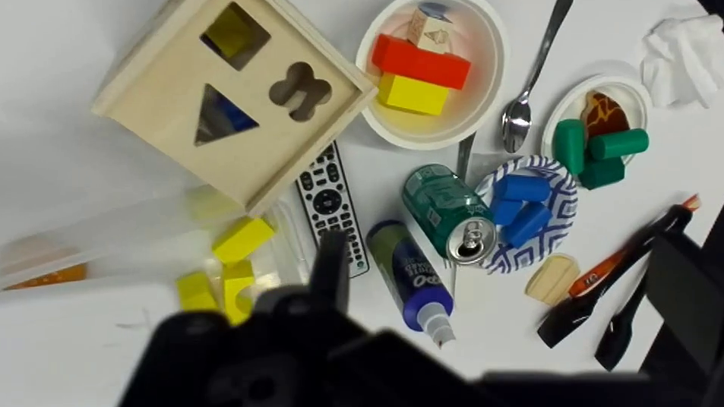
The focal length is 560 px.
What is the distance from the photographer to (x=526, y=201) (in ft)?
2.10

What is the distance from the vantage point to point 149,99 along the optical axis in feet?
1.22

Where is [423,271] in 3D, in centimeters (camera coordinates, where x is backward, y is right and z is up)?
(-53.9, 6.0, -6.6)

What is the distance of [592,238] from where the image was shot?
739 mm

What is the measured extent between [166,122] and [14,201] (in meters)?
0.24

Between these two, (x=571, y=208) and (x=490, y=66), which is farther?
(x=571, y=208)

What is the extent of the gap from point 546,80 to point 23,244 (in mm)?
555

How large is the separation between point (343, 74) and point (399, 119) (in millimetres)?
149

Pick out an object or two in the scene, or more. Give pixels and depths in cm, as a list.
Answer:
- remote (332, 201): 58.2 cm
- white bowl (486, 57): 52.6 cm
- spray bottle (407, 278): 53.6 cm
- metal spoon (516, 120): 59.3 cm
- wooden cube (243, 87): 38.7 cm
- green can (444, 205): 53.5 cm

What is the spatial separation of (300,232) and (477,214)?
0.19 m

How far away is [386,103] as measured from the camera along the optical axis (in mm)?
514

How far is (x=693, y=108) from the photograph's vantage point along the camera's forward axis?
0.68 metres

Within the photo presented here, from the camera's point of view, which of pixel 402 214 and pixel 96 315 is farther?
pixel 402 214

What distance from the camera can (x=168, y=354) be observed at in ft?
0.33

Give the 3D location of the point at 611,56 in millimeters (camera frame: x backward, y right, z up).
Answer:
(-617, 285, 168)

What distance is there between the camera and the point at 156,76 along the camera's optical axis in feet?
1.20

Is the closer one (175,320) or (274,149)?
(175,320)

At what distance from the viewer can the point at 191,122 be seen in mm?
388
